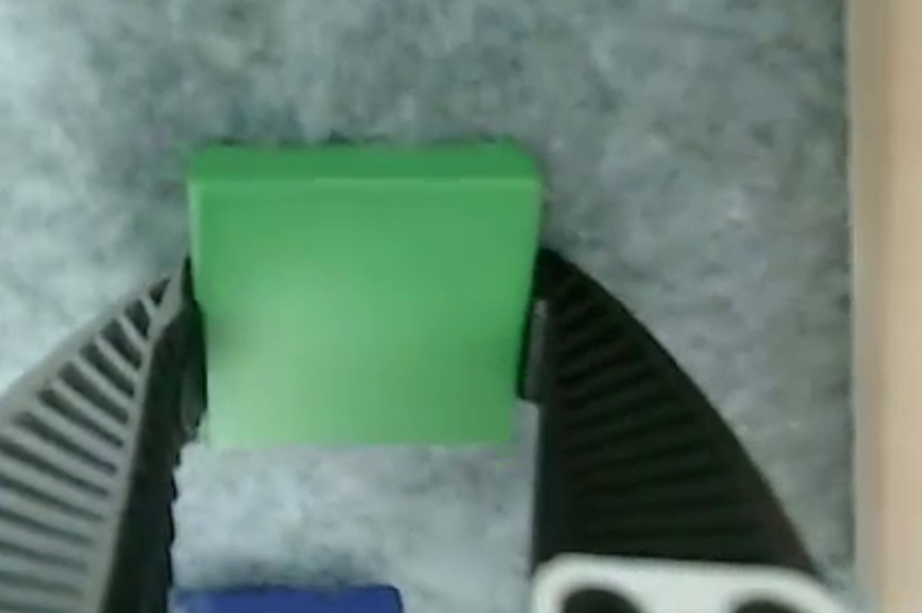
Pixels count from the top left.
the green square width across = 3.6 cm
